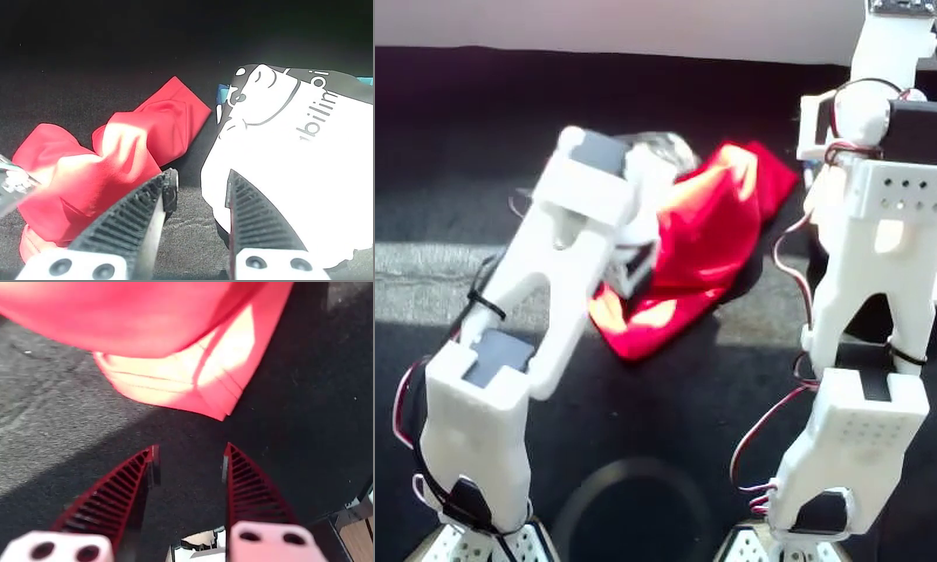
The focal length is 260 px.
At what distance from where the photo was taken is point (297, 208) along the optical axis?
221 mm

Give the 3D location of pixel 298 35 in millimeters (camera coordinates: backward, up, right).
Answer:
(-341, 130, 147)

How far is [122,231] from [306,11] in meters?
0.370

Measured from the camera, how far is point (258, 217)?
0.099 m

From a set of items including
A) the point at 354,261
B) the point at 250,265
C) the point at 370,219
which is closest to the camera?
the point at 250,265

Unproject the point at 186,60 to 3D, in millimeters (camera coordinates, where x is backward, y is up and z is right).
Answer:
(-344, 98, 3)

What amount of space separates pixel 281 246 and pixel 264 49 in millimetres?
304

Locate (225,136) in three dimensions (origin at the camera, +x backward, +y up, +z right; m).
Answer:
(-0.247, 0.000, 0.039)

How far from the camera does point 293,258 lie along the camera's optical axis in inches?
3.00

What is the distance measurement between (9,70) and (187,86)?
243 millimetres

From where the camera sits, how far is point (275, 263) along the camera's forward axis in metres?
0.075

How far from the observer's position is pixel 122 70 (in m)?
0.348

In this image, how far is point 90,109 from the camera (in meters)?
0.340

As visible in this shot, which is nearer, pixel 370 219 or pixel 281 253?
pixel 281 253

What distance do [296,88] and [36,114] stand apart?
31.0cm

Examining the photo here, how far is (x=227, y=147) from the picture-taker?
9.70 inches

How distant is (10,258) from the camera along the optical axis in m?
0.311

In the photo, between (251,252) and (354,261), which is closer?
(251,252)

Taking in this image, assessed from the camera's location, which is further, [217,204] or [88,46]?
[88,46]

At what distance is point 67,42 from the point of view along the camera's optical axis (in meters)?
0.361

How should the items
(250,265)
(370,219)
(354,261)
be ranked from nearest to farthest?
(250,265)
(370,219)
(354,261)

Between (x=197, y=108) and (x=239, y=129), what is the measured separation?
8.8 centimetres

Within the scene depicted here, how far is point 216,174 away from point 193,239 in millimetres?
101
